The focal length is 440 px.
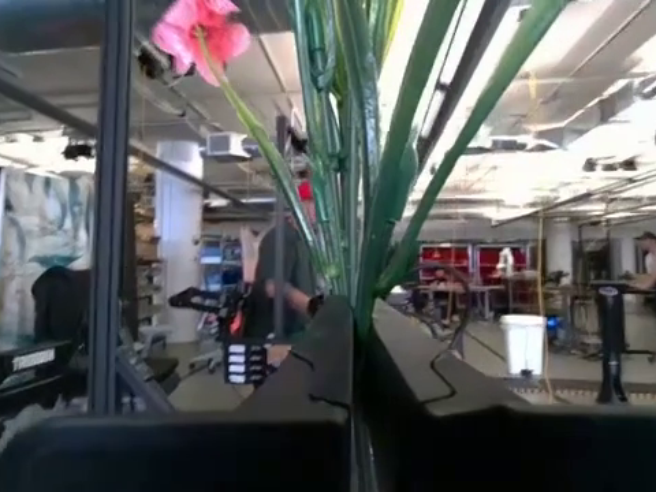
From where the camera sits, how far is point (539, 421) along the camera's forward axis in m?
0.04

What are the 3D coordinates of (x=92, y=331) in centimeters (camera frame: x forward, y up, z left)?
(55.6, -11.1, 30.8)

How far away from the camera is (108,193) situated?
0.58 meters

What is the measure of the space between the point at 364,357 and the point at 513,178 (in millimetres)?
5405

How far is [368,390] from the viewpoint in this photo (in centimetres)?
8.8

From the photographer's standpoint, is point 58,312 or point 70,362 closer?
point 70,362

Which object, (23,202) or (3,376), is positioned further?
(23,202)

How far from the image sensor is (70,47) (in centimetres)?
295.7

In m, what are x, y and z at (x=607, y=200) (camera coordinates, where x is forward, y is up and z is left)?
(4.930, 0.496, -3.009)

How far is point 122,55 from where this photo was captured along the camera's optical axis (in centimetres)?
59.7

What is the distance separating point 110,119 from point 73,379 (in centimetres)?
52.7

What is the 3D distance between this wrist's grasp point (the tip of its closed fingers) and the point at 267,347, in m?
1.91

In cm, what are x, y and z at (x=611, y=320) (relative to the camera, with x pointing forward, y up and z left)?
(383.8, -62.4, -237.1)

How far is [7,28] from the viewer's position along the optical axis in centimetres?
278.3

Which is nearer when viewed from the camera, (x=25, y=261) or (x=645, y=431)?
(x=645, y=431)

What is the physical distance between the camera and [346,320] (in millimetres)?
88

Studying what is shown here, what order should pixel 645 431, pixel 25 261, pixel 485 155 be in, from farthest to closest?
pixel 485 155, pixel 25 261, pixel 645 431

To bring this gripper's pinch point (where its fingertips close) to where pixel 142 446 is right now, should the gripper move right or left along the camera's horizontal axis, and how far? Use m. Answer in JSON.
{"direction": "left", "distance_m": 0.018}

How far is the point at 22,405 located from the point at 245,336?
1.43 meters

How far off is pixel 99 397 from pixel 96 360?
0.05 meters

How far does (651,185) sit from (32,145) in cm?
625.8

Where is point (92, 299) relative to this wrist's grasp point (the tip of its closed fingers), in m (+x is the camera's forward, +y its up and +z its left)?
(0.453, -0.053, 0.314)

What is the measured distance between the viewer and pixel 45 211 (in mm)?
2661

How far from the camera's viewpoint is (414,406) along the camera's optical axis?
2.46 inches

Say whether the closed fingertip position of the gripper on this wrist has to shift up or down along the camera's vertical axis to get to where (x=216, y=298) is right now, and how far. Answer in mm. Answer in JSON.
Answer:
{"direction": "down", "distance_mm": 225}

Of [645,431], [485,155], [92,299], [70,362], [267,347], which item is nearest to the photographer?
[645,431]

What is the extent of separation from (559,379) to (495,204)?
76.62 inches
